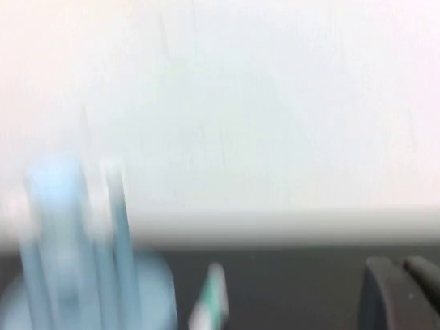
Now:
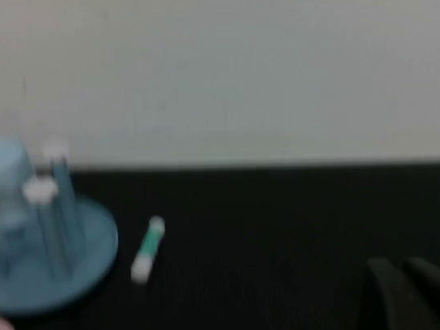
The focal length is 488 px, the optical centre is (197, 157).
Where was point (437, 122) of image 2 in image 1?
out of view
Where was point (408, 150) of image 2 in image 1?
out of view
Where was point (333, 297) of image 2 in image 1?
hidden
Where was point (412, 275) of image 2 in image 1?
on the gripper
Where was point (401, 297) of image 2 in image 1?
on the gripper
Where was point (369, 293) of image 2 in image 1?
on the gripper
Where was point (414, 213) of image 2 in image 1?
out of view
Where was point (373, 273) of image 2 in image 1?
on the gripper
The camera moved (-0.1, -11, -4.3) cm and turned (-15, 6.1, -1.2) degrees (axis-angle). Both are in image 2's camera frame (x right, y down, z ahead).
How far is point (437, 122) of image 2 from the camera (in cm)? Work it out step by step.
In image 1: out of view, so can't triangulate
Depth by eye ≈ 65.5 cm
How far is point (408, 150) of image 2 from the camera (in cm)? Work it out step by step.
In image 1: out of view, so can't triangulate
Depth by eye ≈ 68.0 cm
